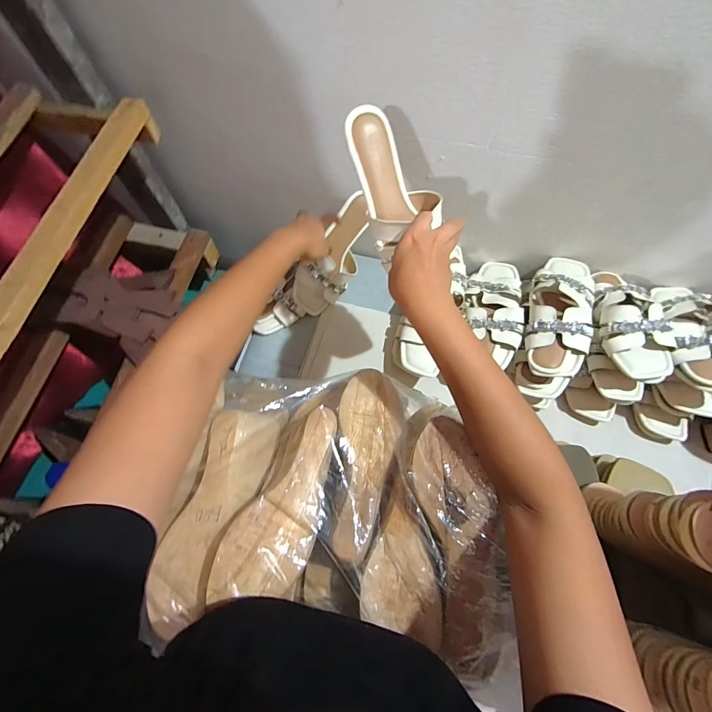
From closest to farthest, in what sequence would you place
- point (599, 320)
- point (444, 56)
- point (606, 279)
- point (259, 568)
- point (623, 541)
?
1. point (259, 568)
2. point (623, 541)
3. point (444, 56)
4. point (599, 320)
5. point (606, 279)

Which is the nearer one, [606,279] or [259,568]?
[259,568]

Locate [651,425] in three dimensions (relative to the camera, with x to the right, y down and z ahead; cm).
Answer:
(50.5, 11.9, 59.8)

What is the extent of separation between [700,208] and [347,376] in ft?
1.85

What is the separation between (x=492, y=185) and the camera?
54.9 cm

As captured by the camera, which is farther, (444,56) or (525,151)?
(525,151)

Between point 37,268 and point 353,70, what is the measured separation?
440 mm

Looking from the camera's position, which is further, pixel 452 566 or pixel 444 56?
pixel 444 56

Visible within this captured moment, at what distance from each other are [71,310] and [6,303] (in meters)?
0.25

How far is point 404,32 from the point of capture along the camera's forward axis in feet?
1.30

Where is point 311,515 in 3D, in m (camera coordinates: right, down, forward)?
(-0.043, 0.153, 0.337)

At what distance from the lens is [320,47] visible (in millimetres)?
431

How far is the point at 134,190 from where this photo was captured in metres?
0.66

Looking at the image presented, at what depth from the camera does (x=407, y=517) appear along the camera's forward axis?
14.05 inches

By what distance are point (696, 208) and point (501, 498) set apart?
53.3 centimetres

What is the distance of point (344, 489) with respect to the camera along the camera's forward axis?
1.169 feet

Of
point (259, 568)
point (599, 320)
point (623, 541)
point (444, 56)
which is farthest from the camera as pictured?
point (599, 320)

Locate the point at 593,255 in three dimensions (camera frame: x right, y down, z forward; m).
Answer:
(0.418, -0.177, 0.615)

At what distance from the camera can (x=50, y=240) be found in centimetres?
39.2

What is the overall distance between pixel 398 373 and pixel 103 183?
0.51 meters

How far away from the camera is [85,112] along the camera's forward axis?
53.3 cm

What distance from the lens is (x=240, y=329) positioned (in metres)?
0.36

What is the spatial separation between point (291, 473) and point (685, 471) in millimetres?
628
